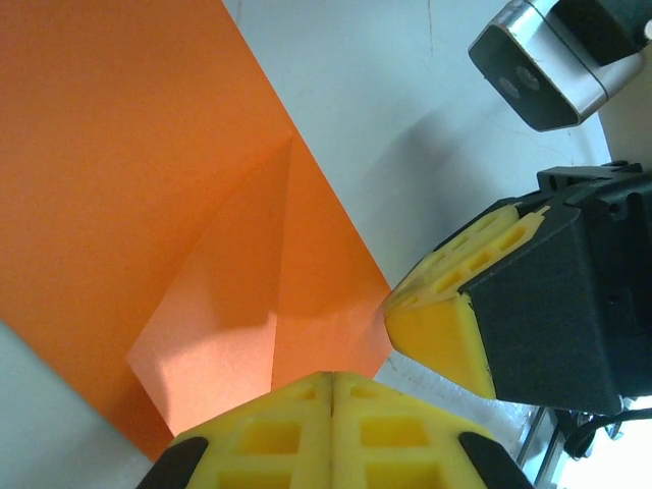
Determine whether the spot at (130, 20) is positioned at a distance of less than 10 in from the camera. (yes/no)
yes
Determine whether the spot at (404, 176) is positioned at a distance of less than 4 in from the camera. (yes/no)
no
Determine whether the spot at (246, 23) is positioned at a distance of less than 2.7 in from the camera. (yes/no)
no
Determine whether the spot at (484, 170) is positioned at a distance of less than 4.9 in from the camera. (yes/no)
no
